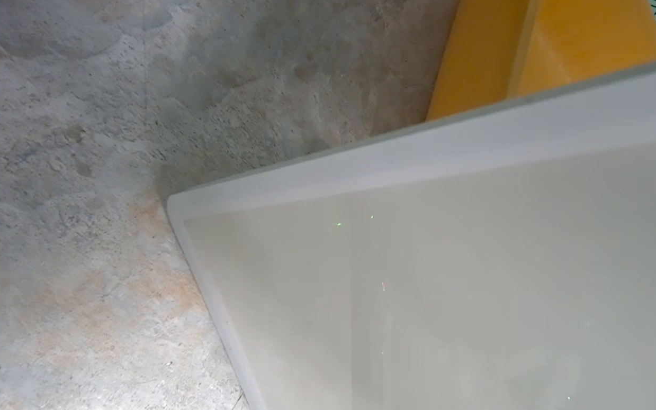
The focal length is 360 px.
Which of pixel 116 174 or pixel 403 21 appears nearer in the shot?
pixel 116 174

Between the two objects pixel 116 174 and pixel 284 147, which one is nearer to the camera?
pixel 116 174

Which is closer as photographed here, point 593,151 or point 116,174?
point 593,151

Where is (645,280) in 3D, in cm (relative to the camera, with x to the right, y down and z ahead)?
(6.7, 1.5, 7.7)

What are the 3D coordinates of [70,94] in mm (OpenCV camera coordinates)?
(-102, -40, 140)

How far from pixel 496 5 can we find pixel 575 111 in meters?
0.192

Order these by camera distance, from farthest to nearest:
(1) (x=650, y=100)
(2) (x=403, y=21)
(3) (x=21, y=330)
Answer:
(2) (x=403, y=21), (3) (x=21, y=330), (1) (x=650, y=100)

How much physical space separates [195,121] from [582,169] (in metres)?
0.150

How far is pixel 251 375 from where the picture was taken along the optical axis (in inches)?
6.75

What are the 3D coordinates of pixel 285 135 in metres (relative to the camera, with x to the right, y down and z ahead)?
(-0.024, -0.034, 0.197)

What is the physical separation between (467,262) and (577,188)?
29mm

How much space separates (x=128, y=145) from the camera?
15.2 centimetres

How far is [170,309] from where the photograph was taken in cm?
16.0

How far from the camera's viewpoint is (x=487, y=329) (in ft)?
0.327

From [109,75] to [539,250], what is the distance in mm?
165

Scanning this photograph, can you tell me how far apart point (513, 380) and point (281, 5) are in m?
0.190

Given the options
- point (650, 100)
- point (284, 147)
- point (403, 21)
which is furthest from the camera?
point (403, 21)

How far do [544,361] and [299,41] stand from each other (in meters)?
0.179

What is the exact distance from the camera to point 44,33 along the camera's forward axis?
136mm

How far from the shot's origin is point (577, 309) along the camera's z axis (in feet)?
0.283

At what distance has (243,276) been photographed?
0.491 ft

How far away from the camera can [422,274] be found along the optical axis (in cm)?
10.5

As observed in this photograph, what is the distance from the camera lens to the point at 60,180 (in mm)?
137
